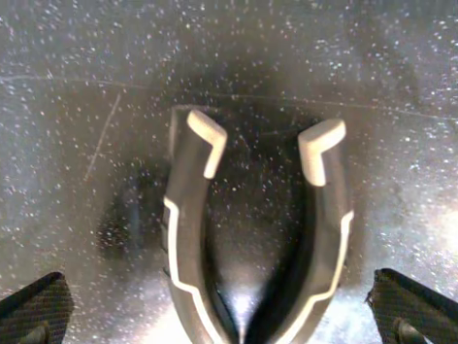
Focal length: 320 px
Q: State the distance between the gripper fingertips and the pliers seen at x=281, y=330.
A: 2.6 centimetres.
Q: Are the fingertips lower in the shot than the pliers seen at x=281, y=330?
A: No.
